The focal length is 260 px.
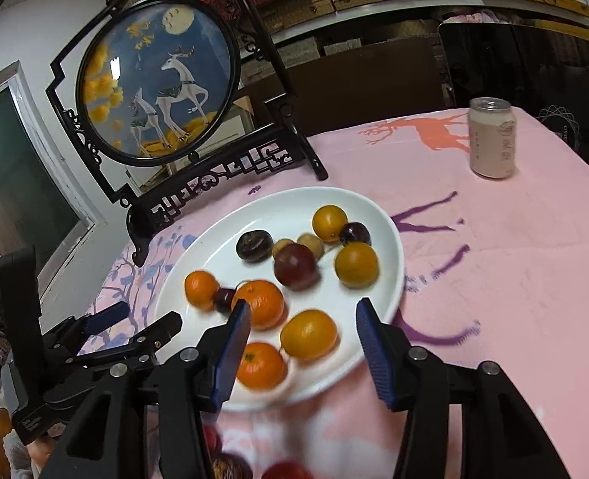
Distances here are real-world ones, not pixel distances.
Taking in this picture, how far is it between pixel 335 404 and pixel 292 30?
1164 millimetres

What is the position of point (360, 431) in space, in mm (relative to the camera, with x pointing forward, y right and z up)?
(131, 42, -127)

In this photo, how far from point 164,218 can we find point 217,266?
0.252 meters

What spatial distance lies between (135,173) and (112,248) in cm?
43.7

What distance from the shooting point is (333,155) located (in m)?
0.429

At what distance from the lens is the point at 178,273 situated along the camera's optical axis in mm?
290

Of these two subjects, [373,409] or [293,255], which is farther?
[293,255]

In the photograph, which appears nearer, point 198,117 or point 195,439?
point 195,439

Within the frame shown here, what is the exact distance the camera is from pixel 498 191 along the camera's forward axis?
0.724 feet

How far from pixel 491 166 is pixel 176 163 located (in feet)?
4.854

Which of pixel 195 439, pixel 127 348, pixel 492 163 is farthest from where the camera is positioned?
pixel 492 163

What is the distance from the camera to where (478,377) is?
0.195 feet

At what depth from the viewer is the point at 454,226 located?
21.6 centimetres

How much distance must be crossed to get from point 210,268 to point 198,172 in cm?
20.7

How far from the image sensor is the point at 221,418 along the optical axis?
0.556ft

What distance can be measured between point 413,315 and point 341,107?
1.001 m

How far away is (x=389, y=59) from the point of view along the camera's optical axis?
0.761 m

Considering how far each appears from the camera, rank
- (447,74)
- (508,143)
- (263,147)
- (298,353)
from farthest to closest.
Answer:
1. (447,74)
2. (263,147)
3. (508,143)
4. (298,353)

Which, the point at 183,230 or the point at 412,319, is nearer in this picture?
the point at 412,319

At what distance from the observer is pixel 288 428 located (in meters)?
0.149

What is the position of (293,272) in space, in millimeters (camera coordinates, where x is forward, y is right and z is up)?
(220, -1, -28)

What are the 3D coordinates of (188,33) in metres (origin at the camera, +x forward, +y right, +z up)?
(0.282, -0.172, 0.323)

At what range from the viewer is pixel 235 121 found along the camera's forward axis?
3.590 ft
